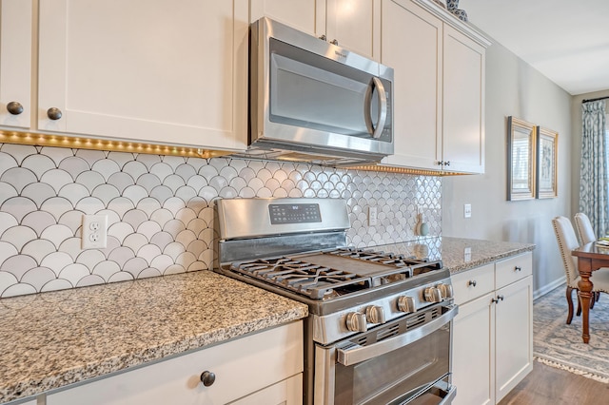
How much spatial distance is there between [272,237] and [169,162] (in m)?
0.52

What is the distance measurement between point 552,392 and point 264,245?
2.05m

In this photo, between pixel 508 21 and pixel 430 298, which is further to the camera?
pixel 508 21

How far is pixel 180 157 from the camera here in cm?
138

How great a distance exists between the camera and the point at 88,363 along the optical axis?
663 millimetres

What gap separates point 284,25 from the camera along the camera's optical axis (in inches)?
49.5

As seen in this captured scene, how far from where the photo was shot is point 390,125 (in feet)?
5.41

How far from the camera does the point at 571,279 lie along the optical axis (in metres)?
3.19

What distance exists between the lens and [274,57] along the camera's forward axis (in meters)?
1.23

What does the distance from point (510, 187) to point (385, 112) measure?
2.59 m

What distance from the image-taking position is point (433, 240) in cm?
245

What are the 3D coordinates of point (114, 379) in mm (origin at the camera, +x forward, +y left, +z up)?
(712, 372, -348)

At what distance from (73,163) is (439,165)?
1.74 meters

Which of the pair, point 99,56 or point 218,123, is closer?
point 99,56

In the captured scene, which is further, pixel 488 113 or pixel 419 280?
pixel 488 113

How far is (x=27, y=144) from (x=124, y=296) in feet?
1.74

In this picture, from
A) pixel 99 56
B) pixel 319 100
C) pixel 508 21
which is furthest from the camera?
pixel 508 21

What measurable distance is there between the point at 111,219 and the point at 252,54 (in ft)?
2.40

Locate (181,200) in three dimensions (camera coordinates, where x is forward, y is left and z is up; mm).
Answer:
(1381, 468, 9)

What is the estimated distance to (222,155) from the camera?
1.39 m

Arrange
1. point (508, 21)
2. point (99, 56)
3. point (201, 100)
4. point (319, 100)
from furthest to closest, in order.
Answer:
point (508, 21) > point (319, 100) > point (201, 100) > point (99, 56)

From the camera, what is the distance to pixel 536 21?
2.97 metres

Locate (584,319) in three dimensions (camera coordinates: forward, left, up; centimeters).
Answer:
(285, -219, -92)
